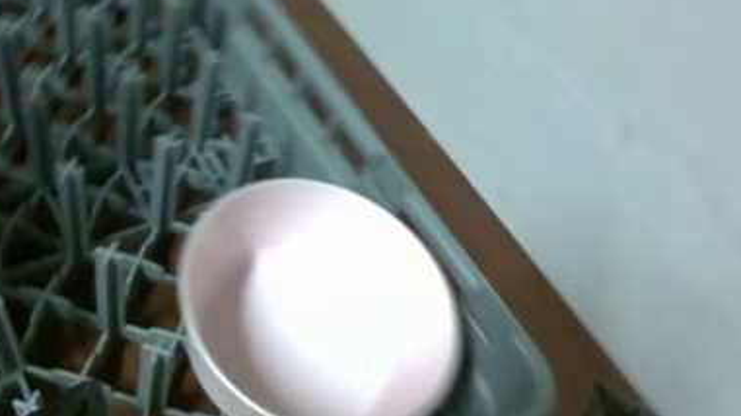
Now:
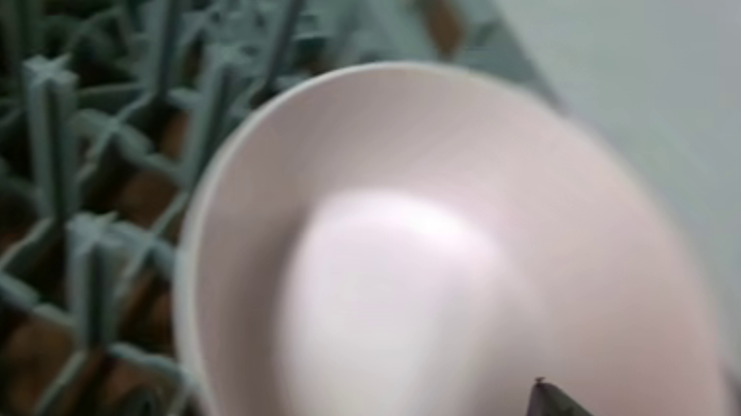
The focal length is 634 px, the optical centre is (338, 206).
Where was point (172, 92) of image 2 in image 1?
[171, 224]
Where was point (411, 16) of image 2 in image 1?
[331, 143]
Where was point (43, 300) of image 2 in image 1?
[114, 389]
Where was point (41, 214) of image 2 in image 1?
[101, 332]
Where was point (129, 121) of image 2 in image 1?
[147, 254]
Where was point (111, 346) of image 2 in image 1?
[164, 412]
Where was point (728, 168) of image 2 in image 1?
[573, 209]
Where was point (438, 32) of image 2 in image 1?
[349, 156]
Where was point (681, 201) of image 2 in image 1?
[550, 234]
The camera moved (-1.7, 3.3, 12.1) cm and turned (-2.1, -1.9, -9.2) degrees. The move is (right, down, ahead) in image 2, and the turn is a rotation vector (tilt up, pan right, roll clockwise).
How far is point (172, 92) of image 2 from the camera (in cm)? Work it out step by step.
In image 1: (171, 224)
Lens distortion: small
Corrected for the turn = (171, 224) rotated by (2.1, 1.9, 9.2) degrees = (194, 176)
Disparity in y = 176 - 92 = 84 px
Pixels from centre = 176 - 206 = -30 px
Depth = (focal length × move down - pixels from centre × move ahead) / disparity = (634 × 3.3 - (-30) × 12.1) / 84 = (2092.2 - (-363)) / 84 = 2455.2 / 84 = 29.2 cm
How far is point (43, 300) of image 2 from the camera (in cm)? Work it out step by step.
In image 1: (114, 389)
Lens distortion: small
Corrected for the turn = (114, 389) rotated by (2.1, 1.9, 9.2) degrees = (115, 327)
Disparity in x = 115 - 43 = 72 px
Pixels from centre = 115 - 338 = -223 px
Depth = (focal length × move right - pixels from centre × move ahead) / disparity = (634 × (-1.7) - (-223) × 12.1) / 72 = (-1077.8 - (-2698.3)) / 72 = 1620.5 / 72 = 22.5 cm
